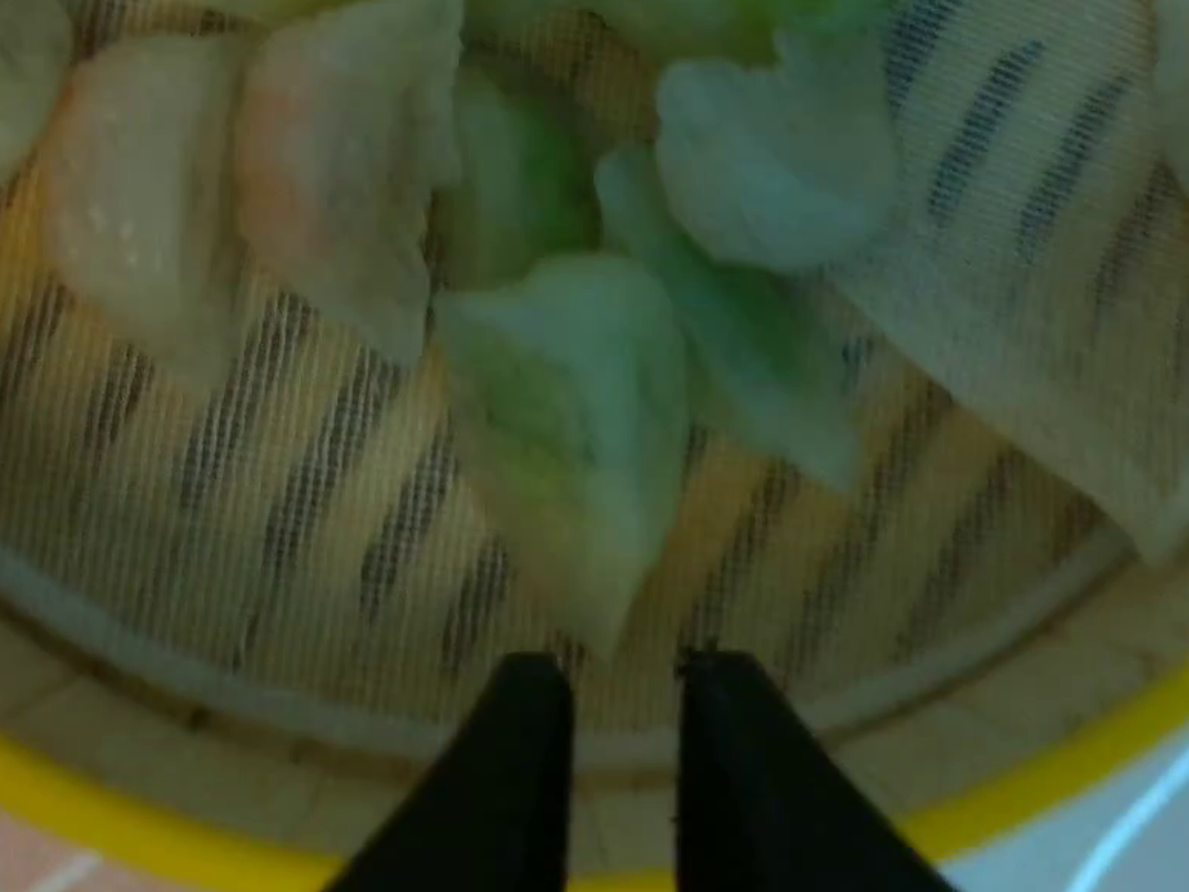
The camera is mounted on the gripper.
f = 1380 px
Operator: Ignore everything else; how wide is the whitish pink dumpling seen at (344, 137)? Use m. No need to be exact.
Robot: ~0.03 meters
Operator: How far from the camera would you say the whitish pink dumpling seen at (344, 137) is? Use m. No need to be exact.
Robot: ~0.17 meters
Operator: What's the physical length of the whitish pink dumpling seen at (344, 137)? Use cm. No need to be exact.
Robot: ~4 centimeters
